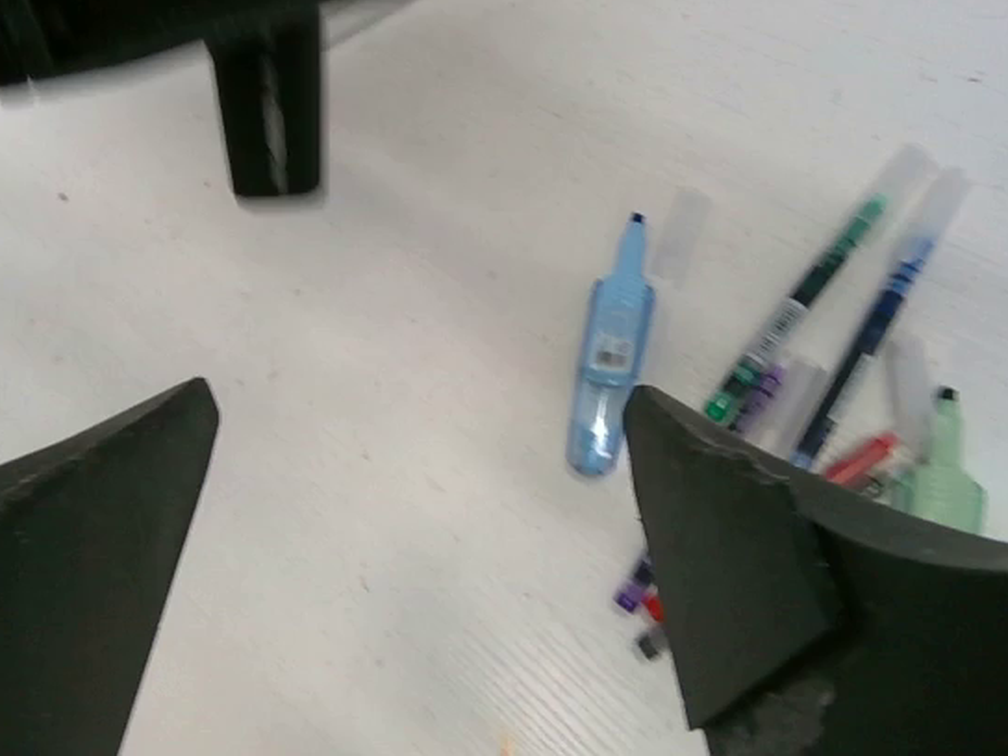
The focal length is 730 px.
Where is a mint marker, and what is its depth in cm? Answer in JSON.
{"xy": [912, 163], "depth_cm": 30.2}
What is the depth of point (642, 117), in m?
0.345
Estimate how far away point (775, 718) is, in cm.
8.1
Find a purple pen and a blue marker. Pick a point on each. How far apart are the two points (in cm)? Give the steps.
Purple pen: pixel (768, 390), depth ≈ 29.1 cm
Blue marker: pixel (619, 301), depth ≈ 31.1 cm
Difference in the image plane ≈ 6.6 cm
Depth difference = 31.1 − 29.1 = 2.0 cm
Distance = √(difference in the image plane² + depth difference²) = √(6.6² + 2.0²) = 6.9 cm
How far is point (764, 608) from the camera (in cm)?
8.4
